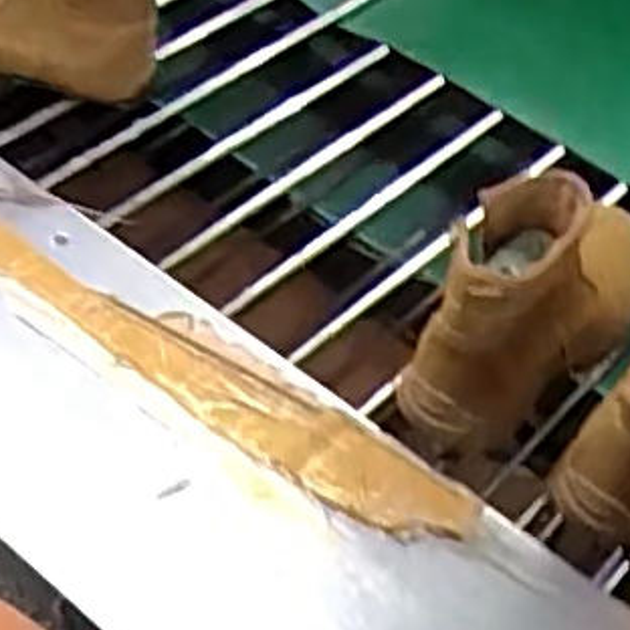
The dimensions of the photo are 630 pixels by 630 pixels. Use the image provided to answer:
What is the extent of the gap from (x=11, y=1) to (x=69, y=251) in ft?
0.82

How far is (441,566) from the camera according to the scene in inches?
30.04

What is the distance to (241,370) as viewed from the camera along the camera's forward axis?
85.2cm

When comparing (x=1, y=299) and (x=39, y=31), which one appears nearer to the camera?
(x=1, y=299)

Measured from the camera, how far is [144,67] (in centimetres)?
102.3

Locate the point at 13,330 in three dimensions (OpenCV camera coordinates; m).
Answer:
(-0.224, 0.011, 0.875)

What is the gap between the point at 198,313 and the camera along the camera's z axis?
0.88 m

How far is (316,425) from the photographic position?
32.49 inches

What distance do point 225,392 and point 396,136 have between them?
52.4 cm

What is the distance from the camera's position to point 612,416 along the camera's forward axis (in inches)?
29.97

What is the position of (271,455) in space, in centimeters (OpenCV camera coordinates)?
(-3.0, 9.6, 80.5)

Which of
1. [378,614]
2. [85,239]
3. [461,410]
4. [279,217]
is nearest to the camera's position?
[378,614]

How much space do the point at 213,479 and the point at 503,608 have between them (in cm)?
20.7

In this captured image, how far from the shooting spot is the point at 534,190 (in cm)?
80.9

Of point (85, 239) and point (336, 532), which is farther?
point (85, 239)

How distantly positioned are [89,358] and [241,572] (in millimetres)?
210

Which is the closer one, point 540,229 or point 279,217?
point 540,229

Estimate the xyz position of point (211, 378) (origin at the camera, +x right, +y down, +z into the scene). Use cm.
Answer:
(-7.4, 4.6, 84.4)

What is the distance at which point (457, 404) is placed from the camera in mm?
831

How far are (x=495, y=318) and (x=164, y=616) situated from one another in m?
0.29

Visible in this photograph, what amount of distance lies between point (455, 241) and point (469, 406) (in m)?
0.23

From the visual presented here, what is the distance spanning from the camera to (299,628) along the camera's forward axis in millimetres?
720

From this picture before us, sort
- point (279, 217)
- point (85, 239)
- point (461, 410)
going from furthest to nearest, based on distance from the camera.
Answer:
point (279, 217) → point (85, 239) → point (461, 410)
